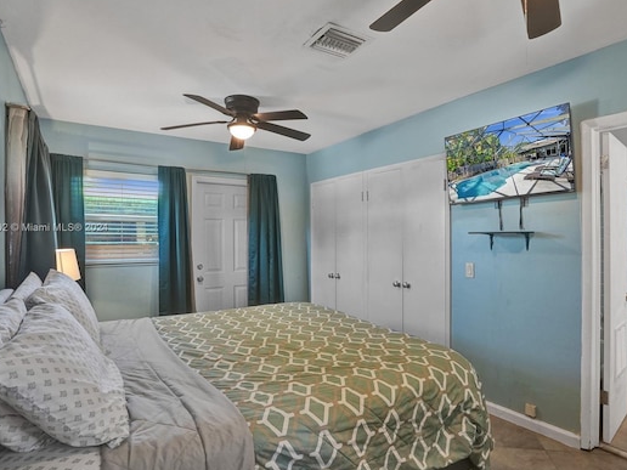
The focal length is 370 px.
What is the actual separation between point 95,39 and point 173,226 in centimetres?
222

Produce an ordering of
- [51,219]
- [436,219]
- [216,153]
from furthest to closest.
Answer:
[216,153] > [436,219] > [51,219]

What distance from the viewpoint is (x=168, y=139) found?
425 cm

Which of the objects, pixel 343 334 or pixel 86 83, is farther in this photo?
pixel 86 83

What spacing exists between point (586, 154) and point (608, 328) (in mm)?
1125

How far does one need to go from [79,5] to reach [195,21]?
530mm

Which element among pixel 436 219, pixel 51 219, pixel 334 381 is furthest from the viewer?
pixel 436 219

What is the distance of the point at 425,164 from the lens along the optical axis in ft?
10.8

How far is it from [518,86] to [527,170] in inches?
24.9

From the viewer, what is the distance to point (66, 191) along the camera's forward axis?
3.71 metres

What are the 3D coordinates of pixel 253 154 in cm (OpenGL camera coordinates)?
(-74, 101, -475)

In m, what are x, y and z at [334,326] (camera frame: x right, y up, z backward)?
(0.15, -0.62, -2.57)

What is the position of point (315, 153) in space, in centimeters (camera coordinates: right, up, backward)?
(4, 108, -494)

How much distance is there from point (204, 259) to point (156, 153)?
127 centimetres

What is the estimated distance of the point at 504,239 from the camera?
8.81ft

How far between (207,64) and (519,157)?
7.23 ft

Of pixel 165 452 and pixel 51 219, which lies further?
pixel 51 219

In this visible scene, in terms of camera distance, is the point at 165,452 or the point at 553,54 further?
the point at 553,54

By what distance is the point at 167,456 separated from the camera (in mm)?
1200

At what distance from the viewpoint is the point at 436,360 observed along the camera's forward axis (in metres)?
1.86

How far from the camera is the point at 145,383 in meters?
1.65

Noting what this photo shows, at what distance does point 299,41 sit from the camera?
218cm

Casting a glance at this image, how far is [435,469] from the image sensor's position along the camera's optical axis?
1609mm
